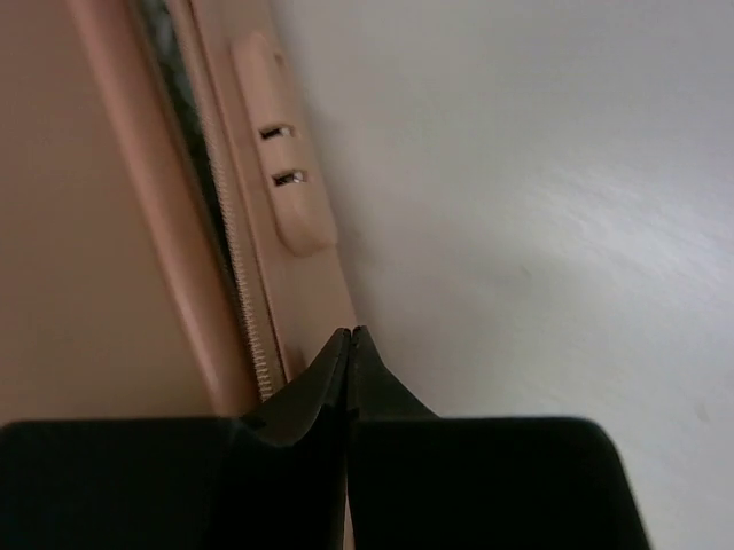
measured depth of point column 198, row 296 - 14.8 centimetres
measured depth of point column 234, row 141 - 15.0 centimetres
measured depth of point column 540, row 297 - 20.8 centimetres
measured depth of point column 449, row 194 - 22.2 centimetres
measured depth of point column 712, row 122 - 18.3 centimetres
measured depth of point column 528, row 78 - 20.7 centimetres
